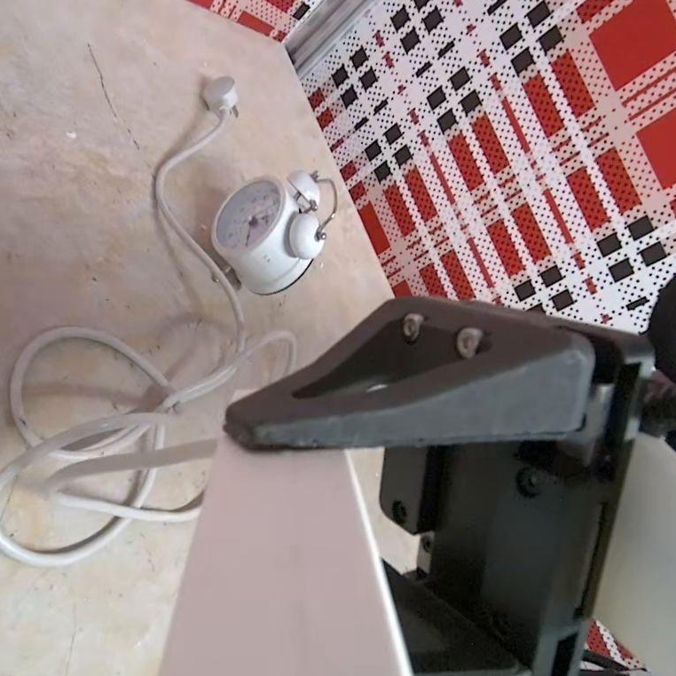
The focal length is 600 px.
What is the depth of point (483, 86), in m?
0.735
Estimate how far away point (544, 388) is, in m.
0.138
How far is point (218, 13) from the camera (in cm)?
73.1
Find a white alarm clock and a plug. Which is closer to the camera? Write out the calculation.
White alarm clock: at (271, 235), depth ~ 47.3 cm
Plug: at (218, 91), depth ~ 59.1 cm
Comparison: 47.3 < 59.1
Answer: white alarm clock
